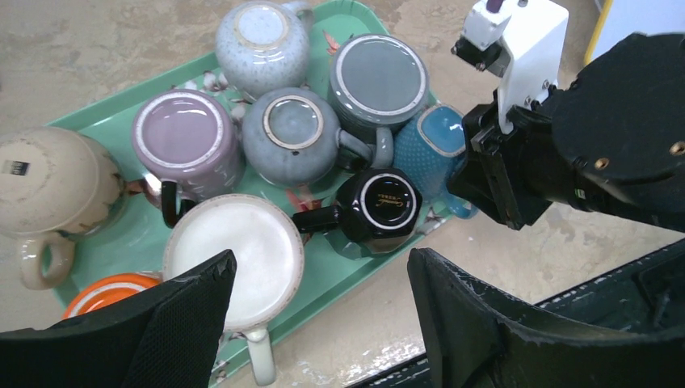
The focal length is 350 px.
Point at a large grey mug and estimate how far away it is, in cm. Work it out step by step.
Position in the image: (379, 92)
Edges: (345, 129), (405, 44)
Span in the image = sqrt((405 - 345)^2 + (129 - 44)^2) = 104 px
True span: about 10.9 cm
Distance = focal length * true span / span in the image = 350 * 10.9 / 104 = 36.7 cm
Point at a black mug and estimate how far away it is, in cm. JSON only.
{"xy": [369, 214], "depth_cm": 27.8}
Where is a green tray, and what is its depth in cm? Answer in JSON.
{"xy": [124, 250], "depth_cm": 34.3}
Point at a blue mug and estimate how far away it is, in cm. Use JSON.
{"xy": [429, 141], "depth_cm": 31.4}
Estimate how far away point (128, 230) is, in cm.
34.9
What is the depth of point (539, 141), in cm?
21.9
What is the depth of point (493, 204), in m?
0.292
